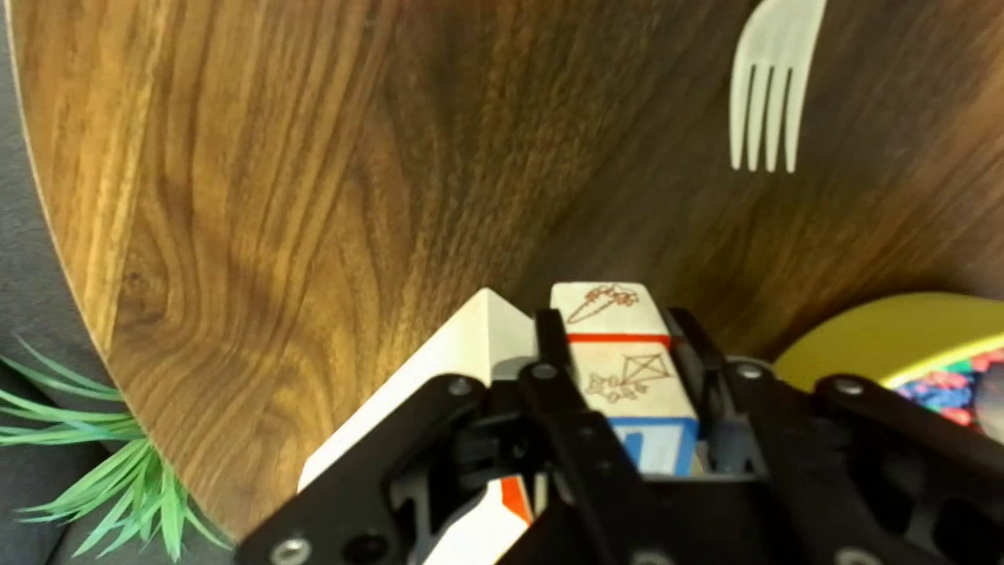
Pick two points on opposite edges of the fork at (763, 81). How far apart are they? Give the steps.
Actual span ≈ 2.5 cm
Edge pixels: (731, 75), (805, 89)
Apparent span = sqrt((805 - 731)^2 + (89 - 75)^2) = 75 px
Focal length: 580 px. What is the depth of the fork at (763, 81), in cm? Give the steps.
Distance from the camera = focal length * actual span / apparent span = 580 * 2.5 / 75 = 19.3 cm
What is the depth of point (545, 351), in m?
0.138
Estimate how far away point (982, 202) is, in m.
0.221
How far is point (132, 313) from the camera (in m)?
0.230
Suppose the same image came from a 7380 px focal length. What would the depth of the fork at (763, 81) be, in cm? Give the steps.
Distance from the camera = focal length * actual span / apparent span = 7380 * 2.5 / 75 = 246.0 cm
